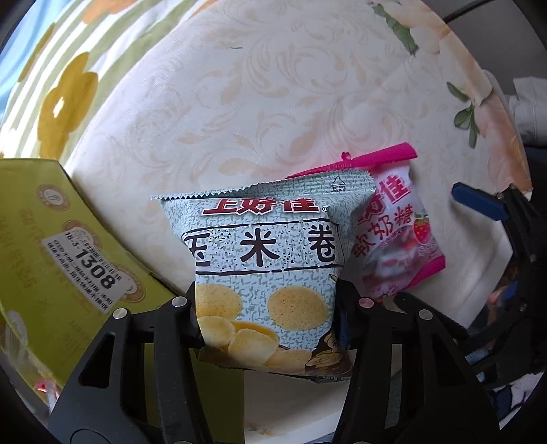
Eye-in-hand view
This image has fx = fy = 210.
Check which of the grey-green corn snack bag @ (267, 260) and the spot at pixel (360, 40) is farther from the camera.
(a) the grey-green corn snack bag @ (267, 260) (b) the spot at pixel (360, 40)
b
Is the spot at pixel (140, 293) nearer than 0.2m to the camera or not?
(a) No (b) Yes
b
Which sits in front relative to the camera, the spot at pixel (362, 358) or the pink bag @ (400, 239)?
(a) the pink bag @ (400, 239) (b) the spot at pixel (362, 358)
b
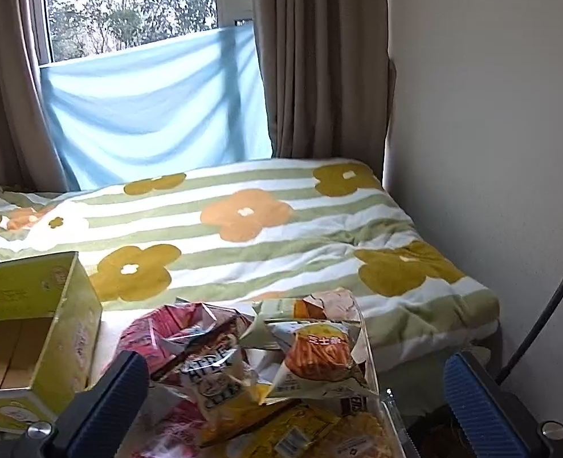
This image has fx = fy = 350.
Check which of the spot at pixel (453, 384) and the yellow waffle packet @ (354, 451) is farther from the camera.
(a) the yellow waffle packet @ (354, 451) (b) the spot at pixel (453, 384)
a
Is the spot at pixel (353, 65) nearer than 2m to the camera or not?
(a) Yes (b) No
a
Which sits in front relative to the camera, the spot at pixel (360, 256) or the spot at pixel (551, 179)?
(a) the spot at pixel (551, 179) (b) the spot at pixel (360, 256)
a
